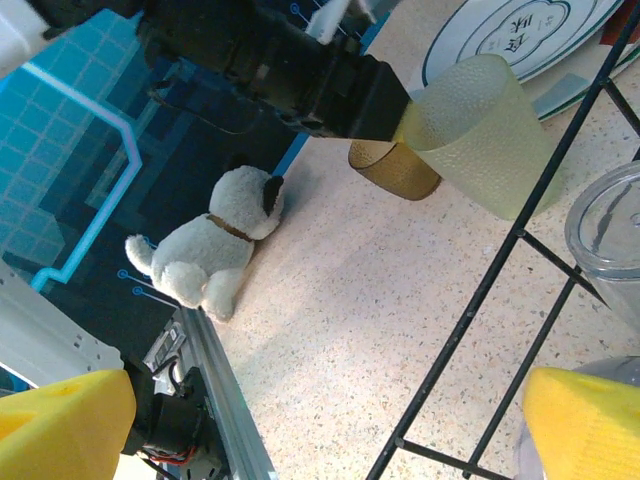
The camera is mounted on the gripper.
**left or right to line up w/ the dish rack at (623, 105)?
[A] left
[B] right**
B

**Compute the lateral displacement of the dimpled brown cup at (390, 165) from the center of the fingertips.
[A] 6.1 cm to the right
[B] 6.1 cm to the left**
A

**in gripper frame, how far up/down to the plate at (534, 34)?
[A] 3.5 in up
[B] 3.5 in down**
A

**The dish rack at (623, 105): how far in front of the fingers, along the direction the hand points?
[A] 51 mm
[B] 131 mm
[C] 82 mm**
B

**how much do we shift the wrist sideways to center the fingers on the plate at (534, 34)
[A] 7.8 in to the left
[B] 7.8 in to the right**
B

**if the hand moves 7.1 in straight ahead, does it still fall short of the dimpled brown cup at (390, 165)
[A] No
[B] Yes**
B

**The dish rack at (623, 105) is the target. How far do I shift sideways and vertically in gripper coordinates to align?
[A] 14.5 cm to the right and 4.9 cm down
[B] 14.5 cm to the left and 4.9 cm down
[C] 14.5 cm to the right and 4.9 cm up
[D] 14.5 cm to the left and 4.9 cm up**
C

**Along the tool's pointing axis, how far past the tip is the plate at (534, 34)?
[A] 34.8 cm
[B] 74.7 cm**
A

